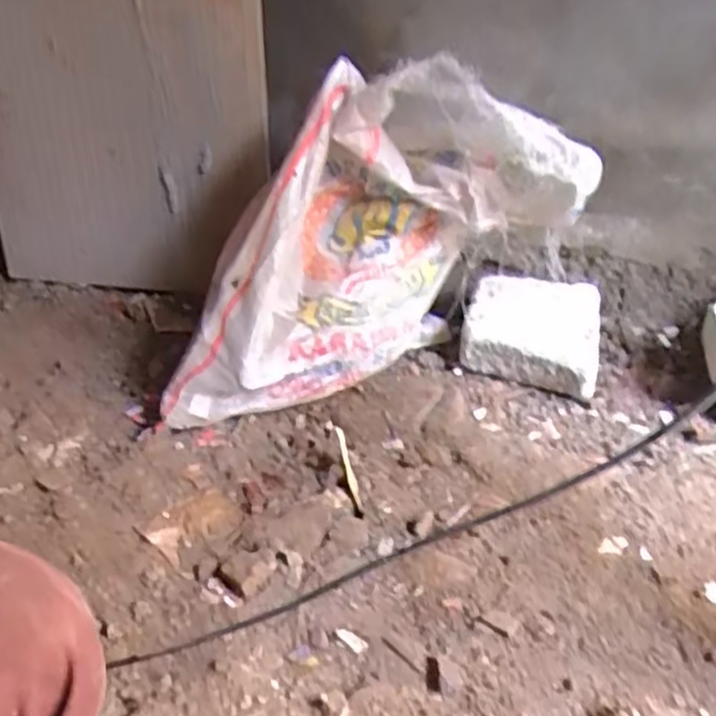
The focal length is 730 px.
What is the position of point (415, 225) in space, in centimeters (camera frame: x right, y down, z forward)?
(8.4, -19.3, 105.9)

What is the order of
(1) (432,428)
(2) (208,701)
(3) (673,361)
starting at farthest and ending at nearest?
1. (3) (673,361)
2. (1) (432,428)
3. (2) (208,701)

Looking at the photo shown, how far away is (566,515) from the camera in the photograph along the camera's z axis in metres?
0.828

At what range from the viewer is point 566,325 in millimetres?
1048

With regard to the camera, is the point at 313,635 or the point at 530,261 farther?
the point at 530,261

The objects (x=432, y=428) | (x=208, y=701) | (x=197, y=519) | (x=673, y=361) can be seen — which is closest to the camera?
(x=208, y=701)

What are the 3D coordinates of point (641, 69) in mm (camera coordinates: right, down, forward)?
(397, -404, 1019)

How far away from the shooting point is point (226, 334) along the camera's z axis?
0.971 metres

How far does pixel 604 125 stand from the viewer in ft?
3.577

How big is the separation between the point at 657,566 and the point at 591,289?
1.649ft

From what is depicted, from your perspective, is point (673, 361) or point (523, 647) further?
point (673, 361)

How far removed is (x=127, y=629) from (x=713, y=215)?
961 millimetres

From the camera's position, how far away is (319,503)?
0.864 meters

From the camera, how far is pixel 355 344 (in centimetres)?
104.0

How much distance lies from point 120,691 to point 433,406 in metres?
0.527

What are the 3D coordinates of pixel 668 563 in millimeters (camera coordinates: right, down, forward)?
(328, 217, 768)

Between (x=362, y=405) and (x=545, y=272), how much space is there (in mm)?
375

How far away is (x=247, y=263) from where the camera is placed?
97.5cm

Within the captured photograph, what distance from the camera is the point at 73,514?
879 mm

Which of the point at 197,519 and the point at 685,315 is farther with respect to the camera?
the point at 685,315

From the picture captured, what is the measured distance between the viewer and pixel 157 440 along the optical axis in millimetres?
975

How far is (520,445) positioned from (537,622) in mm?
269

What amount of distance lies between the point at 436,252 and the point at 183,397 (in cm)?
42.3
